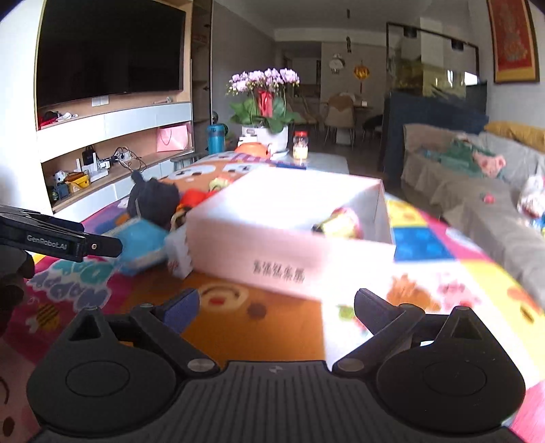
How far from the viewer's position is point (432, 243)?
1.000 feet

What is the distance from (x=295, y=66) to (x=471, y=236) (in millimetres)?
5882

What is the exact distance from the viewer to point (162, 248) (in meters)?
0.250

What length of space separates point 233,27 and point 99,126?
291.9cm

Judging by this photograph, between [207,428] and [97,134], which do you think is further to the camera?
[97,134]

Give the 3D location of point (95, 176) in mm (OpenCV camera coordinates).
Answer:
(-1372, -407, 1564)

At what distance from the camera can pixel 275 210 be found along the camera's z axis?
387 millimetres

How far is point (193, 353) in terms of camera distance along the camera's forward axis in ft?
0.200

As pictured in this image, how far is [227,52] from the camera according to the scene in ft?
9.918

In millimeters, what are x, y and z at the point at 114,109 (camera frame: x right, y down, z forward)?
(-1297, -968, 1586)

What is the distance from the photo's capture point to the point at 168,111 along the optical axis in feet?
6.780

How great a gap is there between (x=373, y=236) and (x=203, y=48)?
3.033 meters

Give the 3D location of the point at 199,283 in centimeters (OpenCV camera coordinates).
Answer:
(-7.8, 5.5, 25.0)

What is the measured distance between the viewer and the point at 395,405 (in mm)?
39

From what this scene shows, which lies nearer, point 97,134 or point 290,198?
point 290,198

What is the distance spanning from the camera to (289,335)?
196 mm

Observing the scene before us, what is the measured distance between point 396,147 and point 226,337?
7.137 ft

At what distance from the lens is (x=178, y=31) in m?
1.852

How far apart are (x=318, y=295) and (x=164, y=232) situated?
17.5 centimetres

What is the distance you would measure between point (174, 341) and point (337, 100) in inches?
160.55

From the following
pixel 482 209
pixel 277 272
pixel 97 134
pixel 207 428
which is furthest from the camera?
pixel 97 134

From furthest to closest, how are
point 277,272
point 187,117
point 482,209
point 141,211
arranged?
1. point 187,117
2. point 482,209
3. point 141,211
4. point 277,272

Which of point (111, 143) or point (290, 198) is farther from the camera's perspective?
point (111, 143)
